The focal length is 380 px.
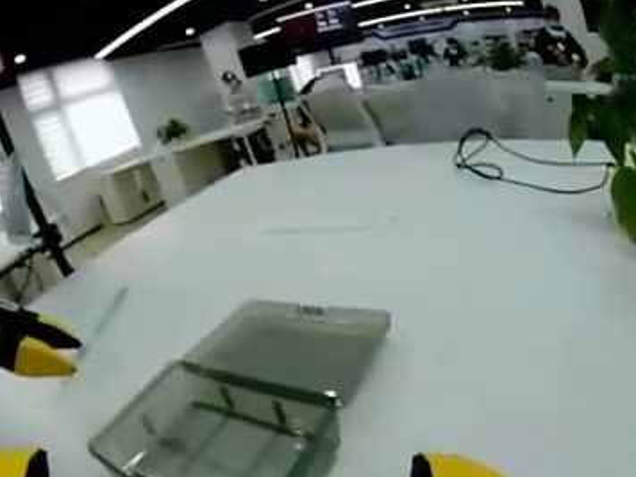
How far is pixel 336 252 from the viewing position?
541 mm

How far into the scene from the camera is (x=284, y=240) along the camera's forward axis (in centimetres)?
63.2

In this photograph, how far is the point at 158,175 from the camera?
381.7 centimetres

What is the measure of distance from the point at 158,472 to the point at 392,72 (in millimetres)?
6529

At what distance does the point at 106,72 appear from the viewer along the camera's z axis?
460.4cm

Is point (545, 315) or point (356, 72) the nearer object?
point (545, 315)

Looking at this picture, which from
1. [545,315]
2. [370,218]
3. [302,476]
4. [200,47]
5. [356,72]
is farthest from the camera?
[200,47]

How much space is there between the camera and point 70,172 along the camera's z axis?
4.141m

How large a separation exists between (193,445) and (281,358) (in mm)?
106

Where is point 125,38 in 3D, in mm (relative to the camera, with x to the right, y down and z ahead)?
(-2513, -2995, 4377)

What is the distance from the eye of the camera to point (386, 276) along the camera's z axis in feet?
1.491

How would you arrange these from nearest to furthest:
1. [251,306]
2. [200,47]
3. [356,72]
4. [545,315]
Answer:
[545,315] → [251,306] → [356,72] → [200,47]

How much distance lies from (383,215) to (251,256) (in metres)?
0.233

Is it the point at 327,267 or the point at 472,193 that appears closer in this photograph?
the point at 327,267

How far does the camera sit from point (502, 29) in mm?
4592

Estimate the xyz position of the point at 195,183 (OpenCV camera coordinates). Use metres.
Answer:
(-1.286, -0.615, 3.880)

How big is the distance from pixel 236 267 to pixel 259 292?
10.7 cm

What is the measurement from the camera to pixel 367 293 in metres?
0.427

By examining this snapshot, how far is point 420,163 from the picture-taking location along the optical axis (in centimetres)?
90.2

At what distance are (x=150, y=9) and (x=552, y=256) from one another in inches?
210.02

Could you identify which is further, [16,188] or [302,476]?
[16,188]

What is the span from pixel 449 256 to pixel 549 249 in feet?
0.461

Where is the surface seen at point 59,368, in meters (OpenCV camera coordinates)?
(-0.184, 0.092, 0.214)
